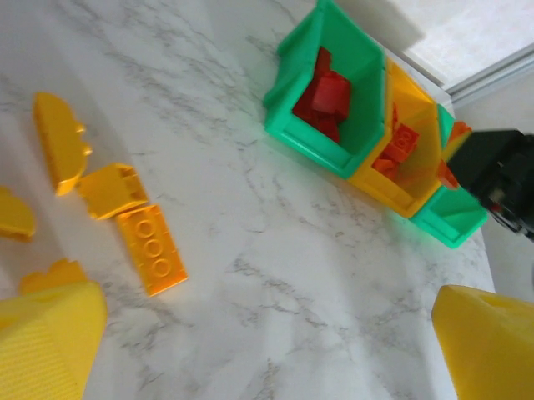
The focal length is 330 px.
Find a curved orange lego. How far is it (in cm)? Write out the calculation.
Location: (65, 150)
Opposite edges: (51, 94), (76, 183)
Apparent size = sqrt((76 - 51)**2 + (183 - 94)**2) = 92 px
Actual size ~ 6.1 cm
Distance from the camera = focal length * actual size / apparent size = 330 * 6.1 / 92 = 21.9 cm
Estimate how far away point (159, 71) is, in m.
0.31
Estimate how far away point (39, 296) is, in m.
0.08
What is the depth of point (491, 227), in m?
0.67
